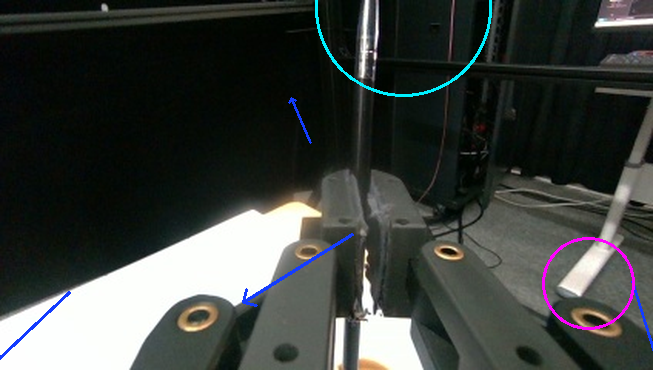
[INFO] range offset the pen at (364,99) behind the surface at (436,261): 2.8 centimeters.
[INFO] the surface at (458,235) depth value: 155.3 centimeters.
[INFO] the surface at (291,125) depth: 135.3 centimeters.
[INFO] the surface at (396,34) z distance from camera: 142.1 centimeters.
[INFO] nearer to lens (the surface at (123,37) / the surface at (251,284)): The surface at (251,284).
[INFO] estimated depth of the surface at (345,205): 8.8 centimeters.
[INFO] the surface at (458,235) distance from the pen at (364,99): 159.7 centimeters.
